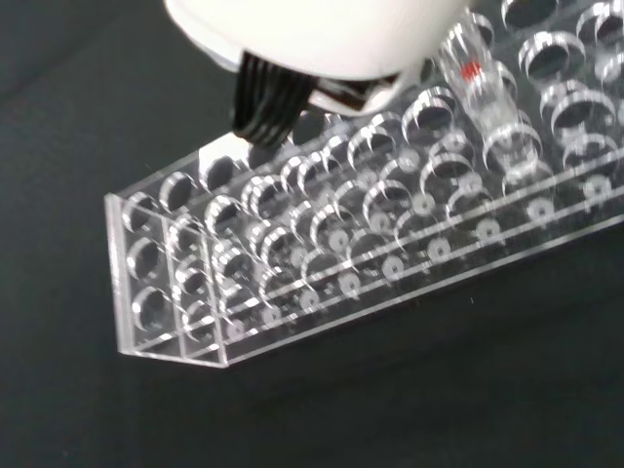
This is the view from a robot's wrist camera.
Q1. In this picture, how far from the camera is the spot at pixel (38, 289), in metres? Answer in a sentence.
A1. Seen from the camera, the spot at pixel (38, 289) lies at a depth of 0.413 m.

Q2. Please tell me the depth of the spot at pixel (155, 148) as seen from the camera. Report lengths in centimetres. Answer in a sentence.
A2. The spot at pixel (155, 148) is at a depth of 39.1 cm.

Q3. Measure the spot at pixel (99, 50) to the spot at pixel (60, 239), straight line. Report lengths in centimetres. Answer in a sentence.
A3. The segment joining the spot at pixel (99, 50) and the spot at pixel (60, 239) has a length of 14.3 cm.

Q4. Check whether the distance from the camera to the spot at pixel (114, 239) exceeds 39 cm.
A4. No.

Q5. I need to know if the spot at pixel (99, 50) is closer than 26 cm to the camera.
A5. No.

